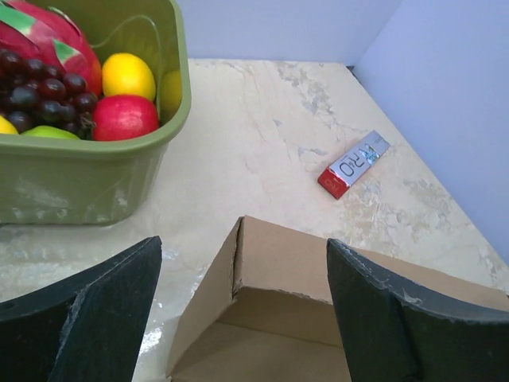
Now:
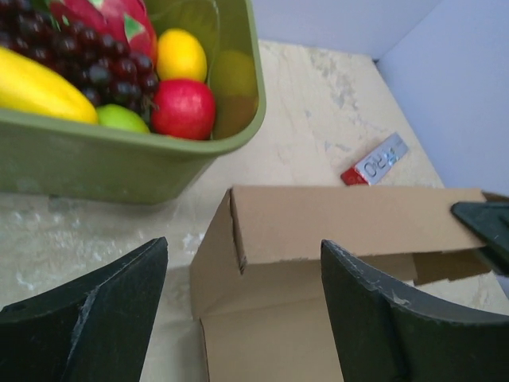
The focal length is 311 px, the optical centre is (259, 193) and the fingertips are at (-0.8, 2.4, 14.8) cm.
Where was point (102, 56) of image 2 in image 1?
[30, 80]
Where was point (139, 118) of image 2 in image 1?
[73, 136]
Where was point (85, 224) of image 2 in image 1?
[29, 251]
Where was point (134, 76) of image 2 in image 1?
[63, 95]
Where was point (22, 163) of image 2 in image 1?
out of view
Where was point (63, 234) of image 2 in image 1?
[4, 264]
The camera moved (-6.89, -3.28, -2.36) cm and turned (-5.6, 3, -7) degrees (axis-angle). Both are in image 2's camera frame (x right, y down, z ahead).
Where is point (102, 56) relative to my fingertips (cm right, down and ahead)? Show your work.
Match in image 1: (30, 80)
Lens distortion: small
Corrected for the turn = (30, 80) rotated by (5.6, -3, 7) degrees = (11, 7)
Parallax in x = 11 - 102 = -91 px
Pixels from centre = 11 - 259 = -248 px
Depth = (focal length × move right - pixels from centre × move ahead) / parallax = (311 × (-6.89) - (-248) × (-2.36)) / (-91) = (-2142.79 - 585.28) / (-91) = -2728.07 / (-91) = 30.0 cm
Right of the camera ≈ -15.4 cm
Down from the camera ≈ -13.4 cm
Offset = (right, down, depth) - fingertips = (-15.4, -13.4, 30.0) - (-0.8, 2.4, 14.8) = (-14.6, -15.8, 15.2) cm
Is that point where the fingertips would close? no
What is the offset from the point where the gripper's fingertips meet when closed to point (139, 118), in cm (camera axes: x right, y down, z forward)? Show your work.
Match in image 1: (73, 136)
Lens distortion: small
Corrected for the turn = (73, 136) rotated by (5.6, -3, 7) degrees = (56, 77)
Parallax in x = 56 - 139 = -83 px
Pixels from centre = 56 - 259 = -203 px
Depth = (focal length × move right - pixels from centre × move ahead) / parallax = (311 × (-6.89) - (-203) × (-2.36)) / (-83) = (-2142.79 - 479.08) / (-83) = -2621.87 / (-83) = 31.6 cm
Right of the camera = (x - centre x) × depth / focal length = (139 - 259) × 31.6 / 311 = -12.2 cm
Down from the camera = (y - centre y) × depth / focal length = (118 - 193) × 31.6 / 311 = -7.6 cm
Offset = (right, down, depth) - fingertips = (-12.2, -7.6, 31.6) - (-0.8, 2.4, 14.8) = (-11.4, -10.0, 16.8) cm
Is that point where the fingertips would close? no
